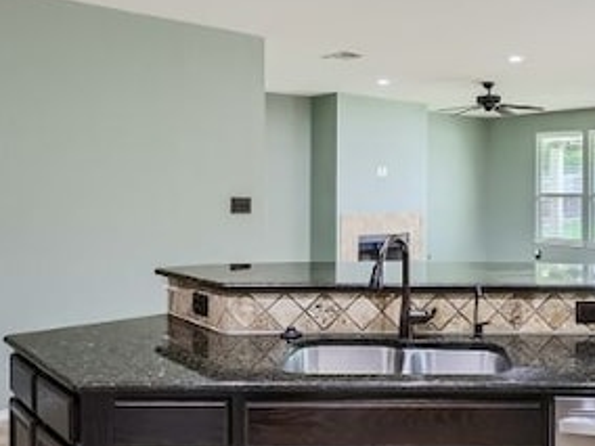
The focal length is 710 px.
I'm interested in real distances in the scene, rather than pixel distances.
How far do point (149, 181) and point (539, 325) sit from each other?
329 cm

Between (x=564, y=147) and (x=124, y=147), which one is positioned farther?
(x=564, y=147)

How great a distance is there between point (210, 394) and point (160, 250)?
328 cm

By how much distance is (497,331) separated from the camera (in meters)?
2.56

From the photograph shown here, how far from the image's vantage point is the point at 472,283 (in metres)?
2.58

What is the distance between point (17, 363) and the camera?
8.50ft

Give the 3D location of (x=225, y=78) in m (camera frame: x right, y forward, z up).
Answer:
(-0.52, 5.47, 1.10)

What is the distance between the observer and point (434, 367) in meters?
2.44

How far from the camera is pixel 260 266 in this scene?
3.32 m

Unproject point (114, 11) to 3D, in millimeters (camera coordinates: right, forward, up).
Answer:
(-1196, 4942, 1422)

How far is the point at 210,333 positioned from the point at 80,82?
2684 mm

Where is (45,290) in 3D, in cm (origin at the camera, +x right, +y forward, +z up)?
(-153, 476, -41)

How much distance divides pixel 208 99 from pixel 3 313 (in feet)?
6.45

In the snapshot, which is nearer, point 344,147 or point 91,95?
point 91,95

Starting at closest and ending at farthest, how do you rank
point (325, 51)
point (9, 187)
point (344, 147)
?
point (9, 187), point (325, 51), point (344, 147)

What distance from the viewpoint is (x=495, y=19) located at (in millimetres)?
4680

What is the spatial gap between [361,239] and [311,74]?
2.44 metres

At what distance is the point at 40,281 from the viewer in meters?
4.74

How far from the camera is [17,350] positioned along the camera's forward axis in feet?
8.48

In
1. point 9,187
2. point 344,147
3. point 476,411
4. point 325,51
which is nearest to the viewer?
point 476,411

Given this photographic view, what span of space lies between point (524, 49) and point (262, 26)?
7.03 feet

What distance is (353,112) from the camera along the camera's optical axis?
874cm

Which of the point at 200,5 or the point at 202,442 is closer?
the point at 202,442
